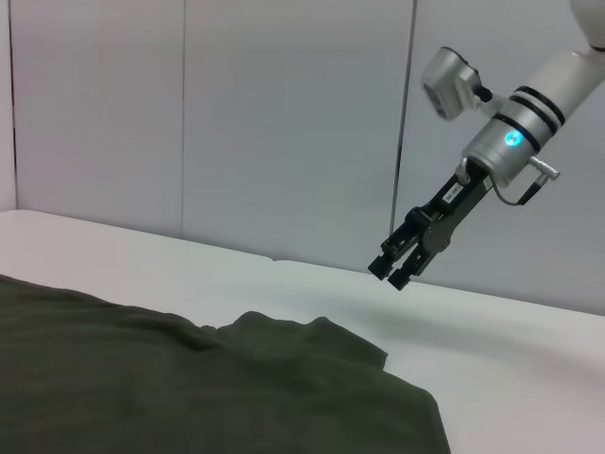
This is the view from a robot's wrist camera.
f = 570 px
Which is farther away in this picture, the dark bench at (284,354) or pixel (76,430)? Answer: dark bench not visible
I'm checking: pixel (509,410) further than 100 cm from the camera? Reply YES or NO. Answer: NO
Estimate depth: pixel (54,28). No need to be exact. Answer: approximately 101 cm
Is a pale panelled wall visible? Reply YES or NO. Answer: YES
